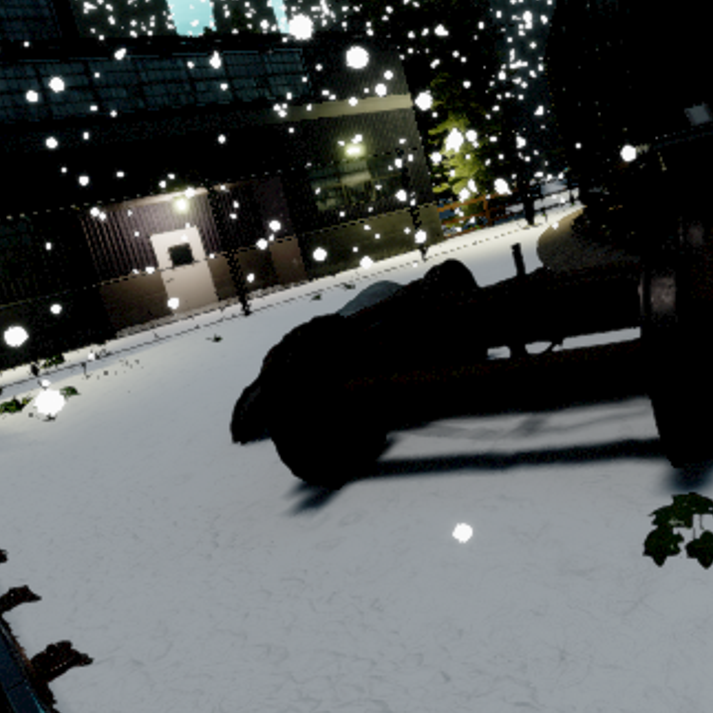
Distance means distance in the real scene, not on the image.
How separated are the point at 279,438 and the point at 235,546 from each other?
0.58m

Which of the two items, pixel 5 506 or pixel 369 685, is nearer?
pixel 369 685

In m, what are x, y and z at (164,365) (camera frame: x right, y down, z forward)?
(-2.94, 0.10, 12.01)

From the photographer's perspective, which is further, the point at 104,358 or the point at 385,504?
the point at 104,358

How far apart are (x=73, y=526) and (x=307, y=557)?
1846 millimetres

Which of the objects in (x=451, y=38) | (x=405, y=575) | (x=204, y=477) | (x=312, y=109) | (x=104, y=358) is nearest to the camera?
(x=405, y=575)

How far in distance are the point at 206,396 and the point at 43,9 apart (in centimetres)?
1887

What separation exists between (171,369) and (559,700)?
9833 mm

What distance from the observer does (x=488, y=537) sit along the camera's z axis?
10.2ft

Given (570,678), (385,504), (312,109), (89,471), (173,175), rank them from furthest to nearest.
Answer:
(312,109) → (173,175) → (89,471) → (385,504) → (570,678)

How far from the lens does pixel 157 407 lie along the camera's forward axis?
335 inches

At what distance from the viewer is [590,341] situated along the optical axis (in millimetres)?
5922

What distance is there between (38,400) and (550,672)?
3237 mm

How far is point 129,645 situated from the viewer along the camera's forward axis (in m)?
2.97

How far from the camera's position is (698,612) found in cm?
218

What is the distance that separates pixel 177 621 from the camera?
304 cm

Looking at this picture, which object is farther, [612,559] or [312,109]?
[312,109]

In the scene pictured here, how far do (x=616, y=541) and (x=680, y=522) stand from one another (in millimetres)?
386

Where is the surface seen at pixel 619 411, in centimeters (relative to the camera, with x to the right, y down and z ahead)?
(160, 33, 409)

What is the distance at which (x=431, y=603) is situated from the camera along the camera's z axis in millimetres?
2746

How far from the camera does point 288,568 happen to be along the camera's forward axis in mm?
3442

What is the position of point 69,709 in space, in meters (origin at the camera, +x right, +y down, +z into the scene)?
(-0.90, 1.15, 2.60)

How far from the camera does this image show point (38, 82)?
19.2m
